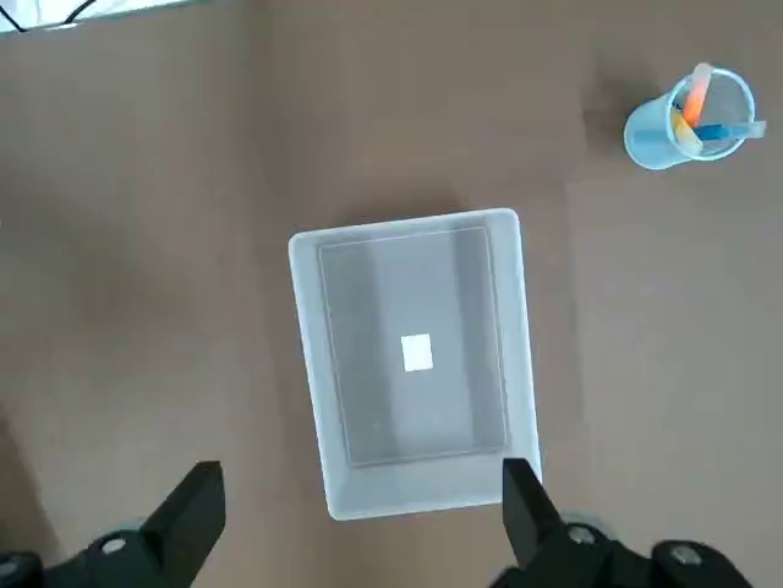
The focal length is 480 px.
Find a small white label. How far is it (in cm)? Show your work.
Position in the image: (417, 354)
Edges: (415, 334), (418, 370)
Apparent span = √((418 - 415)² + (370 - 334)²) = 36 px
True span ≈ 4.6 cm
Depth = focal length × true span / apparent span = 480 × 4.6 / 36 = 61.3 cm
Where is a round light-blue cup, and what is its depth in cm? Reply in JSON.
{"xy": [653, 147], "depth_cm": 52.3}
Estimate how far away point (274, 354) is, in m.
0.606
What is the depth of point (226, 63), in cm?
56.3
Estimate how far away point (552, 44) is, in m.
0.556
